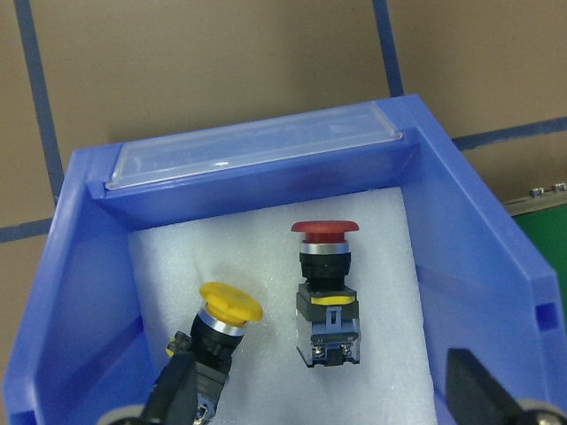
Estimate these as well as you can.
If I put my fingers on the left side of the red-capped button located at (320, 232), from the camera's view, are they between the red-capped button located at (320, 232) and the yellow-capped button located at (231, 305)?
yes

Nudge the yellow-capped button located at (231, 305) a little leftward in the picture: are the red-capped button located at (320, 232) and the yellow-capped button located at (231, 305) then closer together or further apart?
further apart

